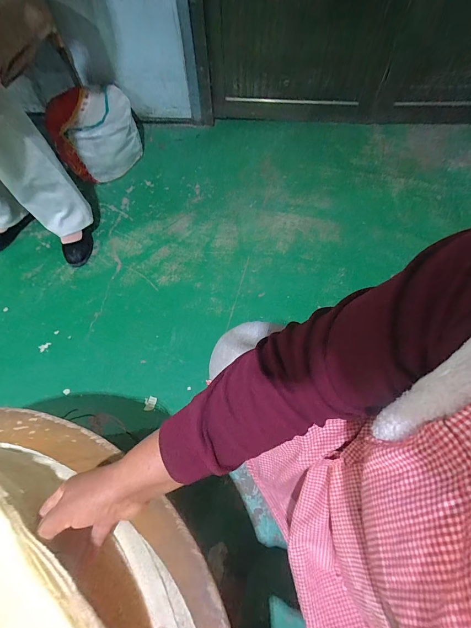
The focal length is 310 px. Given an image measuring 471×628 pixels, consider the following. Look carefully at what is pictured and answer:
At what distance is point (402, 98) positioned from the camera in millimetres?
1167

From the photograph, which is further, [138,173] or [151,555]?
[138,173]

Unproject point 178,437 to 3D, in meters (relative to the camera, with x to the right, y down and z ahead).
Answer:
(-0.057, 0.123, 0.308)

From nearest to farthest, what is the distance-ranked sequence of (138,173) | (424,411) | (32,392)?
1. (424,411)
2. (32,392)
3. (138,173)

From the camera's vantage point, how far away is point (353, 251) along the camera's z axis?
3.200ft

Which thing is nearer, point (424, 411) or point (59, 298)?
point (424, 411)

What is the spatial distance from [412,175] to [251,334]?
107.8 cm

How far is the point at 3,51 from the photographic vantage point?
1.075 m

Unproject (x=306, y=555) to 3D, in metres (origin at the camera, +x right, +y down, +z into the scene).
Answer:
(0.093, 0.314, 0.399)

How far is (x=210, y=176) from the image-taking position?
117.0 centimetres

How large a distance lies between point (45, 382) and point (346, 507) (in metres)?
0.782

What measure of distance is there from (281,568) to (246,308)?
60.5 centimetres

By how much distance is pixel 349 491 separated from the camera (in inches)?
13.54

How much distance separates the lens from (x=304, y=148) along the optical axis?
1.207m

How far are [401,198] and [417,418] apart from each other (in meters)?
1.070

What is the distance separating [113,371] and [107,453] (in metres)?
0.437

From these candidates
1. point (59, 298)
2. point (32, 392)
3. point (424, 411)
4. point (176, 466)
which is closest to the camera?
point (424, 411)

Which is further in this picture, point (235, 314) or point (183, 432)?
point (235, 314)

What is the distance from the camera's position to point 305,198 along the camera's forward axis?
1.098 metres

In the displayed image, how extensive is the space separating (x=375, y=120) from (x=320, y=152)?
306mm

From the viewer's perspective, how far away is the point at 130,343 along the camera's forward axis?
860 mm

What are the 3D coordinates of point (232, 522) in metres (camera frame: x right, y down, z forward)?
(-0.006, 0.444, 0.656)

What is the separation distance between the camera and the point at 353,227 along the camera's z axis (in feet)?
3.314
